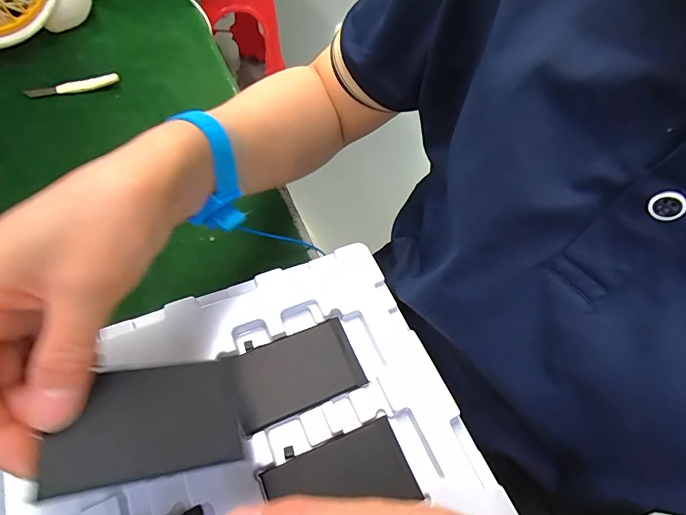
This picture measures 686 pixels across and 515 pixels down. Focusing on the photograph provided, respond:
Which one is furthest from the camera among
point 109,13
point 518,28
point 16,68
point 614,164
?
point 109,13

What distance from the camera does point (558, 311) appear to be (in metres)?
0.198

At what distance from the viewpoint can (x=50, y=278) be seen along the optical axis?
163 millimetres

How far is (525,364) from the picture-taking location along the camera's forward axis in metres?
0.215

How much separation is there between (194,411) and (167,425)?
1.2 cm

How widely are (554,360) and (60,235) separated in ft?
0.738

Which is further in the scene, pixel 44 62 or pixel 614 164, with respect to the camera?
pixel 44 62

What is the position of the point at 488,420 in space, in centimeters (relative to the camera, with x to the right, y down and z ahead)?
(9.1, 10.2, 26.2)

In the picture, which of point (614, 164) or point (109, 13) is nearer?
point (614, 164)

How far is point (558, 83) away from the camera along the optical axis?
0.172m

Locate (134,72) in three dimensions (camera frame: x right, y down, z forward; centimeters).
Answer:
(-22.6, -20.0, 45.4)

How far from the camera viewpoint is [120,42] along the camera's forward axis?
0.481m

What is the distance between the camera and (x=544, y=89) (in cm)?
17.6

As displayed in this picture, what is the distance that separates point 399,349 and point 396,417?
0.043m

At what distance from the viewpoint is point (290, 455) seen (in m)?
0.243

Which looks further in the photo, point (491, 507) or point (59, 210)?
point (491, 507)

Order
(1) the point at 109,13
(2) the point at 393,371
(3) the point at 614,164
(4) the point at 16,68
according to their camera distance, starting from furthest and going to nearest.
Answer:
1. (1) the point at 109,13
2. (4) the point at 16,68
3. (2) the point at 393,371
4. (3) the point at 614,164

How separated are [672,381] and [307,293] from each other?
20.2cm

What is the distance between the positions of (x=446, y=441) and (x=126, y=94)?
1.469 feet

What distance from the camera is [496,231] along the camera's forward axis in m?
0.202

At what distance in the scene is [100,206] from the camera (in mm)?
174

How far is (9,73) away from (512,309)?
20.44 inches

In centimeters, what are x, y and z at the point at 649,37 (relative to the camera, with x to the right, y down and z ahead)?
(10.9, -7.8, 14.8)
